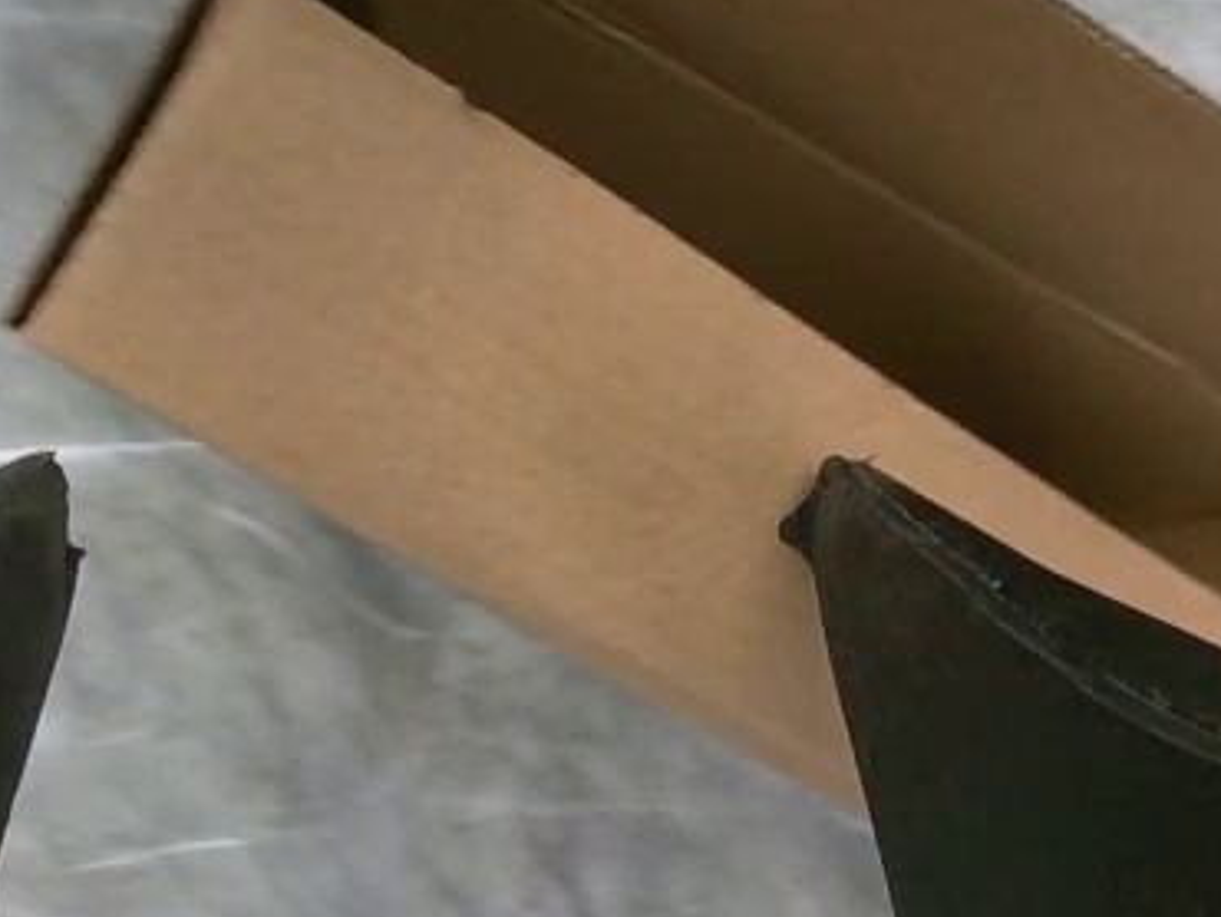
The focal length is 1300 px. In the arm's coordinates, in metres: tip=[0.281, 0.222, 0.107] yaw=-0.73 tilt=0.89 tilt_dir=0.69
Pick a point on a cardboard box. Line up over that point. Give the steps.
Cardboard box: pixel (631, 311)
Where the gripper would land: (436, 489)
Gap right in the image ≈ 0.021 m
Gap up in the image ≈ 0.020 m
Image right, in the arm's axes = (cos(yaw), sin(yaw)) = (cos(-0.73), sin(-0.73)) = (0.745, -0.667)
Image up, in the arm's axes = (-sin(yaw), cos(yaw)) = (0.667, 0.745)
Move = gap right * image right + gap up * image up = 0.021 * (0.745, -0.667) + 0.020 * (0.667, 0.745) = (0.029, 0.001) m
Target = tip + move = (0.281, 0.222) + (0.029, 0.001) = (0.310, 0.223) m
Length of the move = sqrt(0.029^2 + 0.001^2) = 0.029 m
Lined up before moving (within 0.02 m)? 0.029 >= 0.02, so no
